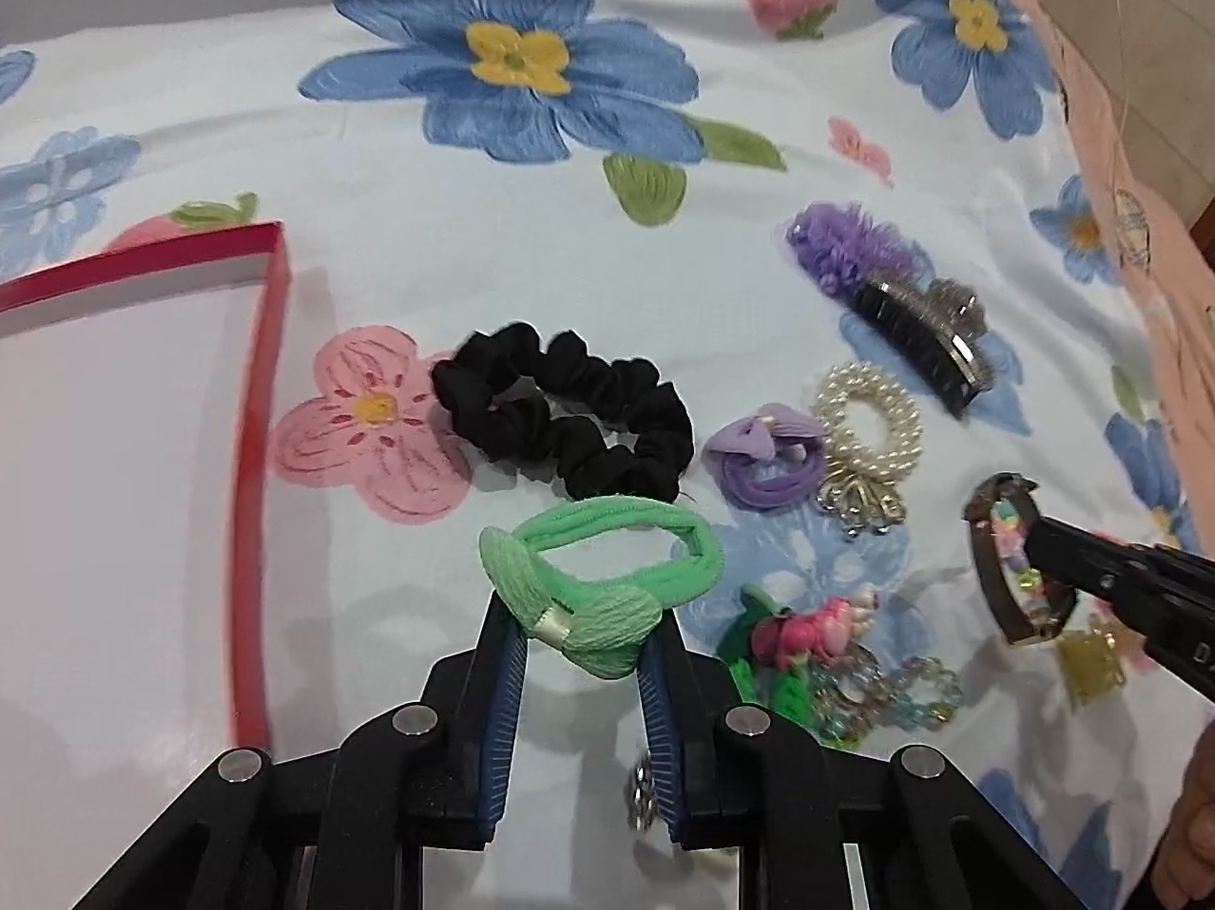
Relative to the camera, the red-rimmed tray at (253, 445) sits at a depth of 159 millimeters.
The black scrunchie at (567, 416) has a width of 49 millimeters.
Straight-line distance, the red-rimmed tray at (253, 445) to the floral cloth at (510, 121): 245 millimeters.
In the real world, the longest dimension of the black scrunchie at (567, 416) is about 92 millimeters.
